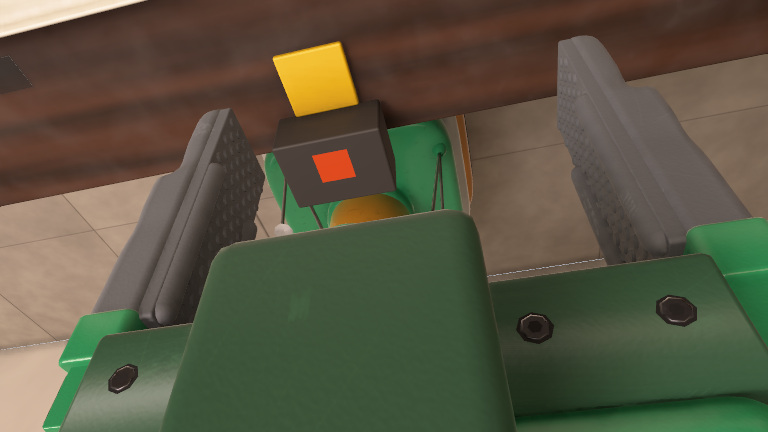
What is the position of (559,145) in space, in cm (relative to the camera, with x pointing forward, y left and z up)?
(133.6, -46.1, 18.5)

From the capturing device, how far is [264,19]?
0.339m

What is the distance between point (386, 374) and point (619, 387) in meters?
0.033

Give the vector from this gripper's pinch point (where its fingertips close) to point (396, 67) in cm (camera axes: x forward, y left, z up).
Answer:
(20.9, -0.5, 7.6)

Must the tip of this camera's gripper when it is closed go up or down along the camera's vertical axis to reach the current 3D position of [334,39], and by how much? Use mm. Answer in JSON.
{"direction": "up", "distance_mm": 90}

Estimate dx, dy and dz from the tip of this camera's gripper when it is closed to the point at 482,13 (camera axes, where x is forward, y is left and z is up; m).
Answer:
(0.183, -0.062, 0.104)

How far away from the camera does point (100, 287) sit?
1.724 m

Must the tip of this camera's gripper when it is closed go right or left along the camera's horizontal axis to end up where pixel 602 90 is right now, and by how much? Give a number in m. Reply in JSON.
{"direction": "right", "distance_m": 0.047}

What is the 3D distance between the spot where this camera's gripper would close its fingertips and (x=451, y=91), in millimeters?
236

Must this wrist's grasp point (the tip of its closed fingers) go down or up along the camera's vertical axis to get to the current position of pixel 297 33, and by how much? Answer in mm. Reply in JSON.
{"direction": "up", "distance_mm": 93}

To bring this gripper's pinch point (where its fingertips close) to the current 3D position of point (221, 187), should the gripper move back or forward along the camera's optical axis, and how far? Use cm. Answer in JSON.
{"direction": "back", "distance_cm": 1.9}

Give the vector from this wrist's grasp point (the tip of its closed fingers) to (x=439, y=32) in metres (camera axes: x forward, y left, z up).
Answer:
(0.192, -0.034, 0.094)

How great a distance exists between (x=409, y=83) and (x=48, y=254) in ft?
5.423

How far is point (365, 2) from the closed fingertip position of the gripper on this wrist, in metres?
0.208

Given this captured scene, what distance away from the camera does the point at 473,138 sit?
1318 millimetres

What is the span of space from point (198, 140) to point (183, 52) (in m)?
0.249

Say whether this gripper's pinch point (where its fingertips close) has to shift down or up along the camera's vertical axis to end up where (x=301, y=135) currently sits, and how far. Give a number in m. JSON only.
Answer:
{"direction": "up", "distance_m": 0.028}

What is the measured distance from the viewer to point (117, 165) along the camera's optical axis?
42.3 cm

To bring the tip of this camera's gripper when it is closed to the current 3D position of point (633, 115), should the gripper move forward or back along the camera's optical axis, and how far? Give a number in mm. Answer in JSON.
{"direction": "back", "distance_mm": 47}

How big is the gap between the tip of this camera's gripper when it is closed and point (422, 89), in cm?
23.2
